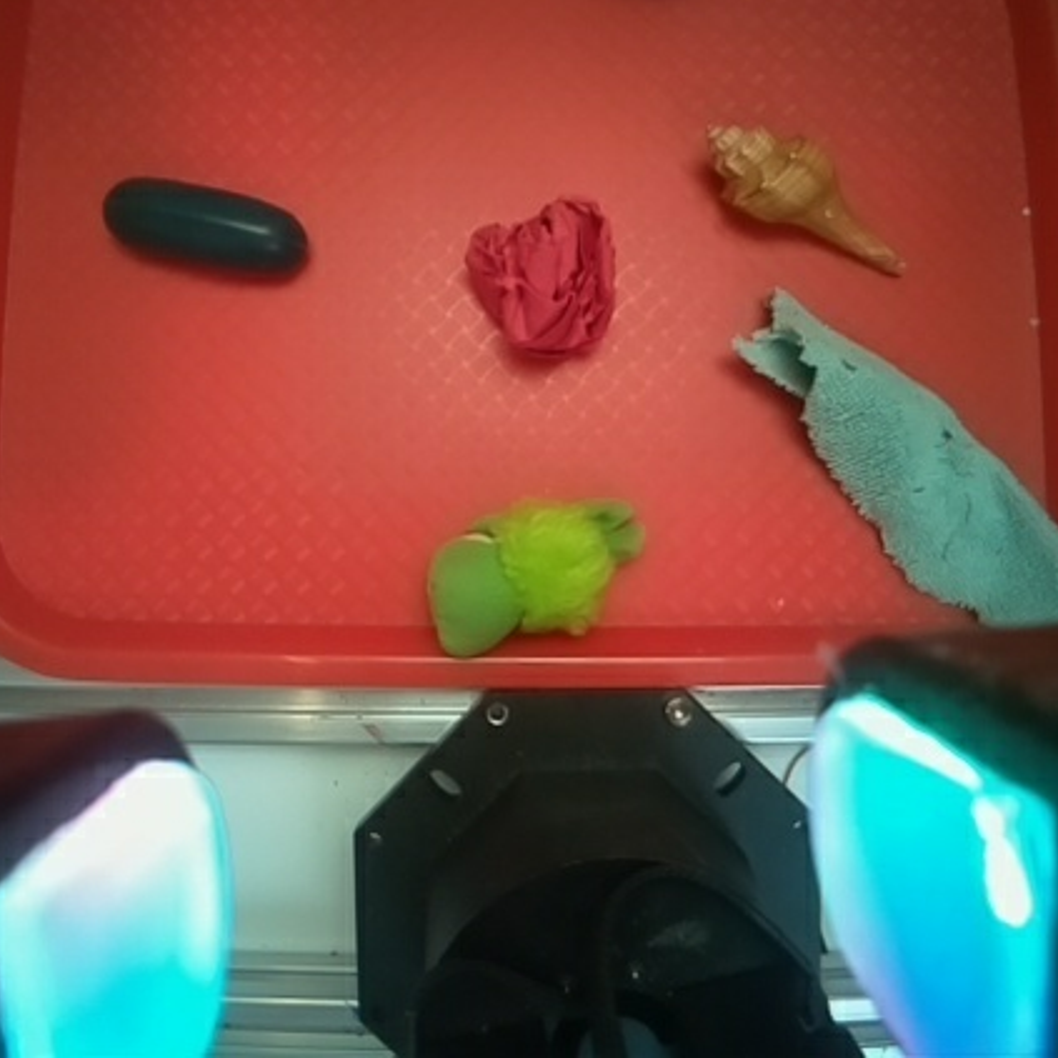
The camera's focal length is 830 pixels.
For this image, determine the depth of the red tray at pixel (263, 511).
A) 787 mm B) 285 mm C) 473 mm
B

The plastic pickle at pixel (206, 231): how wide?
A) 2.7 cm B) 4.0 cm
A

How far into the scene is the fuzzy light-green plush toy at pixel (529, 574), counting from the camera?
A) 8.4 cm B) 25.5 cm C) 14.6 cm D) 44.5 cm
B

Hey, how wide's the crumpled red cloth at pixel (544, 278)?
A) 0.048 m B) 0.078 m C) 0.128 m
A

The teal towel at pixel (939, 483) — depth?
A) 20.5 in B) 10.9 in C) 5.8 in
B

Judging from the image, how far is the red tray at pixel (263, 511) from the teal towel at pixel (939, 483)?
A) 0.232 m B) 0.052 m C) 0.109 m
A

